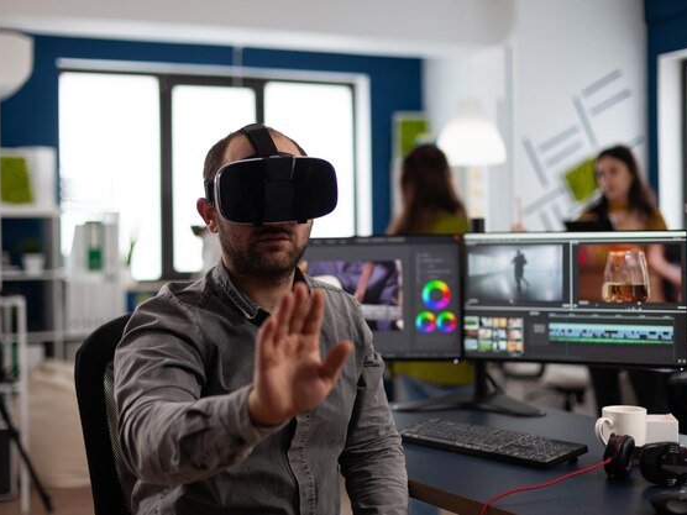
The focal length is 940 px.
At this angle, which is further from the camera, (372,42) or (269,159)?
(372,42)

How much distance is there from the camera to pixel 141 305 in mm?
1484

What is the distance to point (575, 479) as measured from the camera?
178 centimetres

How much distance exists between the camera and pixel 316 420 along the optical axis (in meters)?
1.52

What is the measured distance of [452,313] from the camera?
2503 mm

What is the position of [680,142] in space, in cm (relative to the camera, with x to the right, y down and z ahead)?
(220, -75, 614)

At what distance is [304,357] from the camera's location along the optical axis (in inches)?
42.0

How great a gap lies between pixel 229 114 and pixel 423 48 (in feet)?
5.40

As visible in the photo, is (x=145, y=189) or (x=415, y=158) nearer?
(x=415, y=158)

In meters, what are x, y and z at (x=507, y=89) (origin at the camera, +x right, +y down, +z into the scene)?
(1.04, -1.07, 5.99)

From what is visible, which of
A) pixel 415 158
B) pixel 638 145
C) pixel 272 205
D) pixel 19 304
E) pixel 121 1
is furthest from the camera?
pixel 638 145

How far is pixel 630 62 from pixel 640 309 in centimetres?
424

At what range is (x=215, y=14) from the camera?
5278mm

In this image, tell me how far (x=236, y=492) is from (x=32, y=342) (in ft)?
15.3

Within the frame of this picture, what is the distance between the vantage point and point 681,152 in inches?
242

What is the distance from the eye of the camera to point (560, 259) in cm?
237

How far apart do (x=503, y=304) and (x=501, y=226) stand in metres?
3.80

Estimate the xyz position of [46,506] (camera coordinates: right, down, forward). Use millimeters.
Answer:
(-1268, 1065, 3999)

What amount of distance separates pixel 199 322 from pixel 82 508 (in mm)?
2971

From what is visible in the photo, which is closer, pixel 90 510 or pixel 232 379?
pixel 232 379

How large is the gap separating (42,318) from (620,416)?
192 inches

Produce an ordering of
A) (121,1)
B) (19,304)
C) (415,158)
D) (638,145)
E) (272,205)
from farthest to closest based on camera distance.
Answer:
(638,145) → (121,1) → (19,304) → (415,158) → (272,205)

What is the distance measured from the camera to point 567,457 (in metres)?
1.89
